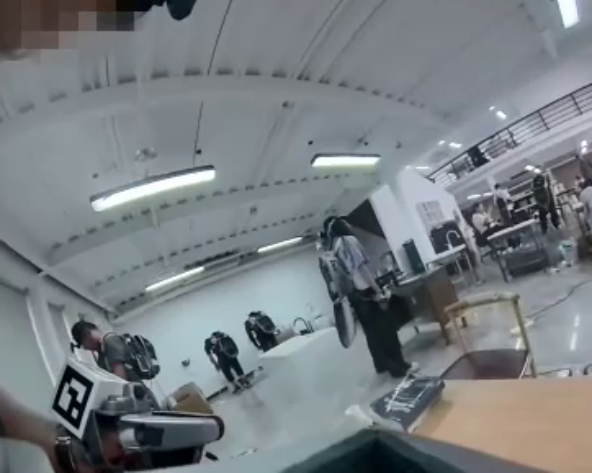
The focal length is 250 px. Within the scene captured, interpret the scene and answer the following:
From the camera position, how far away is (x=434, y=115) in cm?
342.1

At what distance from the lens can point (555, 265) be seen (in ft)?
7.531

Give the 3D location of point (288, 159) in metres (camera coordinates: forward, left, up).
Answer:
(3.673, 0.126, 1.080)

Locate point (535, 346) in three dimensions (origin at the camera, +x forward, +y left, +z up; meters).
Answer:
(1.095, -1.691, -0.703)

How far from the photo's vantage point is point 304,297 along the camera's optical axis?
4973mm

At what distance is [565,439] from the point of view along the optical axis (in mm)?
201

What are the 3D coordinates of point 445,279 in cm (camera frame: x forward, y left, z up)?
(222.0, -152.8, -38.4)

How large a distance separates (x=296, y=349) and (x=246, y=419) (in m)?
1.250

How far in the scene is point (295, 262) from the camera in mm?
5252

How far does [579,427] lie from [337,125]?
3.576 meters

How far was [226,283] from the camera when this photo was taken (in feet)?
16.775

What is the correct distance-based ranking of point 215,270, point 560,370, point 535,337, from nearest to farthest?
point 560,370
point 535,337
point 215,270

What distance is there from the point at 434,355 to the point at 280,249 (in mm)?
3893

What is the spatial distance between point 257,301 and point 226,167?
104.94 inches

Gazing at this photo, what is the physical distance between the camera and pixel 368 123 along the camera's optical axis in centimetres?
338.5

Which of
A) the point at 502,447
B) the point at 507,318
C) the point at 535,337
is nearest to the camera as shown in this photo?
the point at 502,447

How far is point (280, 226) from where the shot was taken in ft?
17.754

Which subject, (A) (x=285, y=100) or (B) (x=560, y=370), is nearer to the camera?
(B) (x=560, y=370)

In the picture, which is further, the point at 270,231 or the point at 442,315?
the point at 270,231

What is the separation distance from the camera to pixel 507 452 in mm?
281

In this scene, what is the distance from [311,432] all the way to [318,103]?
128.95 inches

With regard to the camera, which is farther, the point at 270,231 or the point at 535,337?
the point at 270,231

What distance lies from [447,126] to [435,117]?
32.5cm
